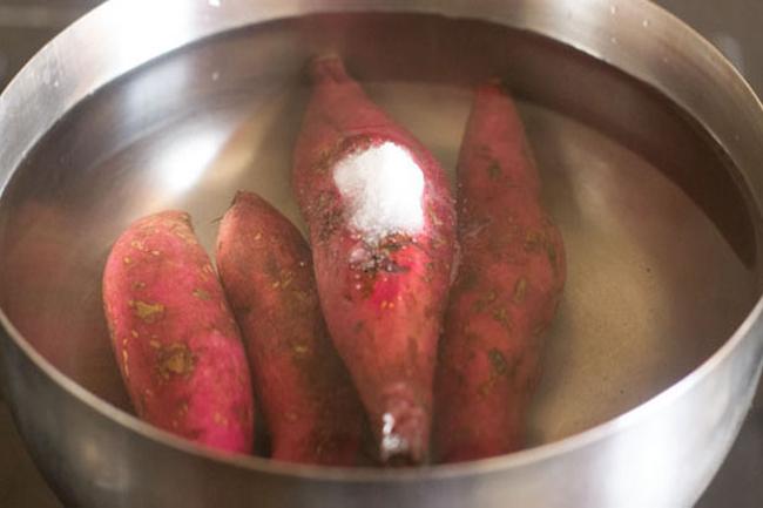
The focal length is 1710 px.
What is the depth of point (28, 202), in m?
0.72
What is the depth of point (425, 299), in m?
0.64
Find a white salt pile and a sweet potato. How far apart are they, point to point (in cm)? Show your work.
White salt pile: pixel (382, 191), depth ~ 67.5 cm
Sweet potato: pixel (377, 254), depth ~ 65.1 cm
Offset across the image ~ 2.5 cm
Depth offset = 67.5 - 65.1 = 2.4 cm
Distance = sqrt(offset across the image**2 + depth offset**2) = sqrt(2.5**2 + 2.4**2) = 3.5 cm
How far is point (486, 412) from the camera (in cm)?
62.3
